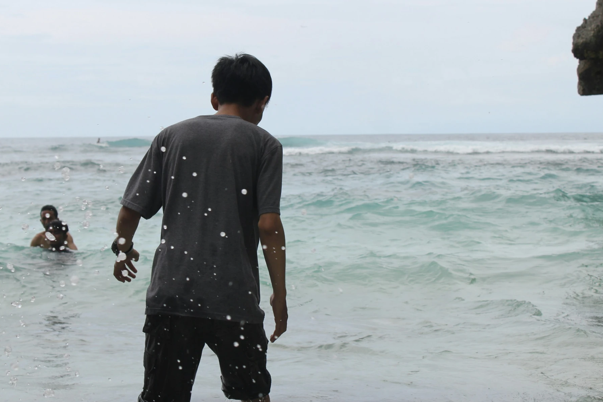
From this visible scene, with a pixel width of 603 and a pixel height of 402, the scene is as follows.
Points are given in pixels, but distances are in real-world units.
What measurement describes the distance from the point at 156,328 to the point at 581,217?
12605 mm

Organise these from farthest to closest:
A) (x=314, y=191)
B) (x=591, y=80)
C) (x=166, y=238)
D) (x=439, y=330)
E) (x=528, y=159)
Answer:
1. (x=528, y=159)
2. (x=314, y=191)
3. (x=591, y=80)
4. (x=439, y=330)
5. (x=166, y=238)

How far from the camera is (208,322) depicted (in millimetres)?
2475

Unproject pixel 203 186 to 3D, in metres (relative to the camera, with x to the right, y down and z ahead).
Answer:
(-0.39, -0.06, 2.51)

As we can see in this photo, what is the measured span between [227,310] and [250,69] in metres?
0.97

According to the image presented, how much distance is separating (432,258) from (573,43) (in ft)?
16.3

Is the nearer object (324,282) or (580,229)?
(324,282)

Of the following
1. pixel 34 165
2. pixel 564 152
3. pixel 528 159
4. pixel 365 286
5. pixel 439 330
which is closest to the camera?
pixel 439 330

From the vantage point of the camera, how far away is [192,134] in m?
2.54

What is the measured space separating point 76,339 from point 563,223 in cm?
1013

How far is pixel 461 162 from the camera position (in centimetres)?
3224

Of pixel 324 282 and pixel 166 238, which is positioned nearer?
pixel 166 238

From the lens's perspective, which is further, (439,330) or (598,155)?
(598,155)

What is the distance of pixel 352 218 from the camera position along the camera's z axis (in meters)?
14.2

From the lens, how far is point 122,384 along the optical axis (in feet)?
14.4

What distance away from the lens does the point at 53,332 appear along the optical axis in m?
5.99

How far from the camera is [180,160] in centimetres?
253

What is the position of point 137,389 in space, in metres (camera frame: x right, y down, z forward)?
(-1.10, 1.26, 4.25)

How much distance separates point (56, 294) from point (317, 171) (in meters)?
19.9

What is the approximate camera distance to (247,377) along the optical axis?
8.35ft

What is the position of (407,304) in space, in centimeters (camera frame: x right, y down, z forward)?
(119, 117, 726)

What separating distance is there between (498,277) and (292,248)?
12.2 ft

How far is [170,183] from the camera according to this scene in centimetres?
255
